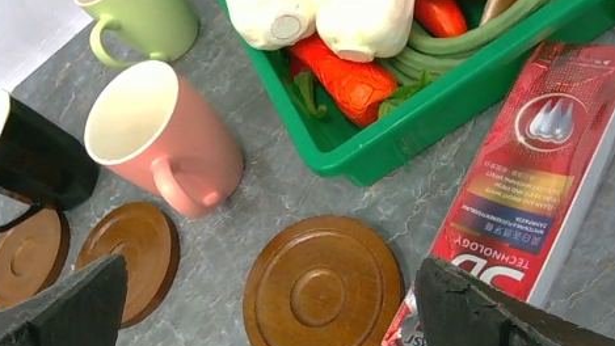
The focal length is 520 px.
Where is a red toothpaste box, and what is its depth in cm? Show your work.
Location: (527, 186)
Edges: (490, 131), (599, 182)
Apparent size = √((599 − 490)² + (182 − 131)²) = 120 px
Physical size ≈ 5.9 cm
Depth = focal length × physical size ÷ apparent size = 520 × 5.9 ÷ 120 = 25.6 cm
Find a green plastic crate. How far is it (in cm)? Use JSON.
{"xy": [542, 16], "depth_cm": 27.0}
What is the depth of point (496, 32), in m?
0.295
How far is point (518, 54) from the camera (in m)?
0.278
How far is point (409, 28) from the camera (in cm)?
32.1
